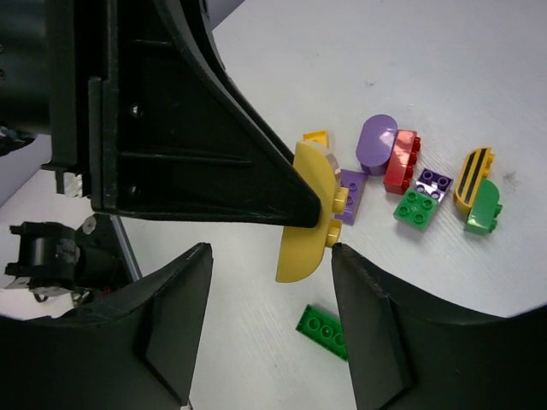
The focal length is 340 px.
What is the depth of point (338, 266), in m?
0.134
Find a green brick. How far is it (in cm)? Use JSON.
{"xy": [318, 325], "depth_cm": 35.6}
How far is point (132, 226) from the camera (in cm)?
51.8
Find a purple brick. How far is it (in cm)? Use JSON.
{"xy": [374, 145], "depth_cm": 36.5}
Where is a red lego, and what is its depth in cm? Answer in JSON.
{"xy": [399, 171], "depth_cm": 34.6}
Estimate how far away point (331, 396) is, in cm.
34.3
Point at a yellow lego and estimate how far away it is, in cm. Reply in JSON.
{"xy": [479, 160], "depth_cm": 32.0}
